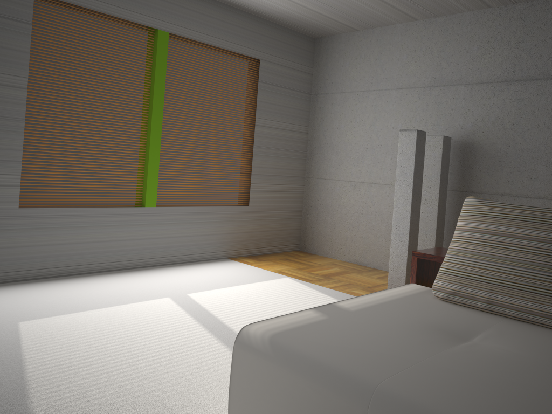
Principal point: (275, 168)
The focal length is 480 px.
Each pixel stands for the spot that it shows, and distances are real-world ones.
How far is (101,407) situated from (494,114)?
15.3ft

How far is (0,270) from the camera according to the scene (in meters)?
4.18

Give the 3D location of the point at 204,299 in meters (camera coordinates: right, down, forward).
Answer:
(-0.63, 1.15, 4.18)

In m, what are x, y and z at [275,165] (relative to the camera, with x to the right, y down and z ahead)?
(-0.01, -0.04, 6.57)

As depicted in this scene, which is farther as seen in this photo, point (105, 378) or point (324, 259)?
point (324, 259)

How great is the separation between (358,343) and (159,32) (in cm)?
422

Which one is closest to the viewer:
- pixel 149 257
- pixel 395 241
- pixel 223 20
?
pixel 395 241

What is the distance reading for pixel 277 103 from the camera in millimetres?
6541

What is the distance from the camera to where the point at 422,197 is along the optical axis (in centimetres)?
535

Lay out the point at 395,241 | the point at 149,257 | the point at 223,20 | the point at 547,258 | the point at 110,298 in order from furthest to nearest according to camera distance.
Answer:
the point at 223,20
the point at 149,257
the point at 395,241
the point at 110,298
the point at 547,258

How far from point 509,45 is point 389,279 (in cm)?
282

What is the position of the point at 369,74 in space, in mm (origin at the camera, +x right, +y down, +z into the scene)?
(1245, -1261, 6343)

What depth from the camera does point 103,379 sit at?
2.56 m

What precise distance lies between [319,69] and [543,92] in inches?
119

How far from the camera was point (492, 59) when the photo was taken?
5.23m

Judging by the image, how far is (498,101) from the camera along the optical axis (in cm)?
517

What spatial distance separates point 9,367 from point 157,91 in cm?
322

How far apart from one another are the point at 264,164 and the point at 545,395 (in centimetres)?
502

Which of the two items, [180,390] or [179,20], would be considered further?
[179,20]

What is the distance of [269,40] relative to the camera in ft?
20.9

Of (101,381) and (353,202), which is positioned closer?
(101,381)

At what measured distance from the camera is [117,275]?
4.80 metres

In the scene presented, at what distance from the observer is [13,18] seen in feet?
13.6
